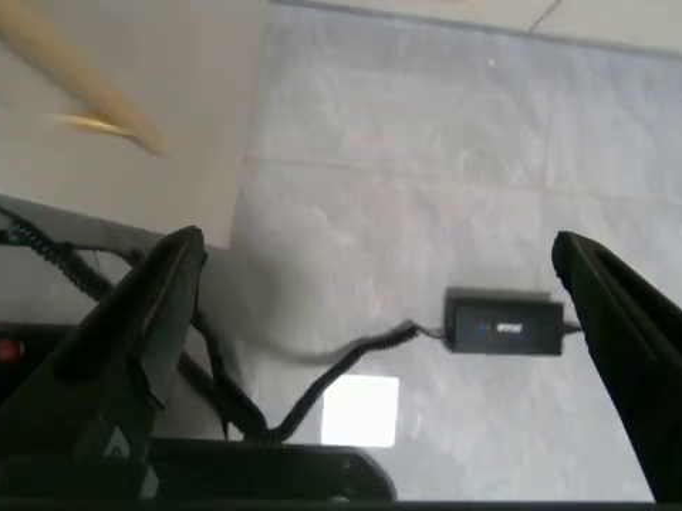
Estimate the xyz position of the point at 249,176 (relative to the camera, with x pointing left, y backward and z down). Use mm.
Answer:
(154, -783, -132)

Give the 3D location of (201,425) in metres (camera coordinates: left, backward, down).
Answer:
(0.171, -0.571, 0.208)

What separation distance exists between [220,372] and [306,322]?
0.840 ft

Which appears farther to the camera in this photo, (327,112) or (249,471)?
(327,112)

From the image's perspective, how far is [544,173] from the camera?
33.36 inches

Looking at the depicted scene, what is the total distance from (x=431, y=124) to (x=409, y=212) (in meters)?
0.160

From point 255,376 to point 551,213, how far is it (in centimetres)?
61.7

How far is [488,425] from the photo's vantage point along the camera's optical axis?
0.864m

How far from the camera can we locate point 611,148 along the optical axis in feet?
2.821

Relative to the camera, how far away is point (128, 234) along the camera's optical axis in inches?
29.32

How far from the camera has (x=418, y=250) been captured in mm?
834

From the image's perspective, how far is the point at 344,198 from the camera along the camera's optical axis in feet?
2.656

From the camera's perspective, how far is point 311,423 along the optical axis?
2.713ft

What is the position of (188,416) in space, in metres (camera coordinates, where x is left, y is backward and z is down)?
(0.185, -0.565, 0.196)

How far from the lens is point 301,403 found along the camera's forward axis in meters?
0.745

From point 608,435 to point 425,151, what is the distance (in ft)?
2.140

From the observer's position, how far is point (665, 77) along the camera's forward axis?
2.849ft

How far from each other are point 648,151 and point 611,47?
0.206 meters

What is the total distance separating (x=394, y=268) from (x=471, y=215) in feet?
0.560
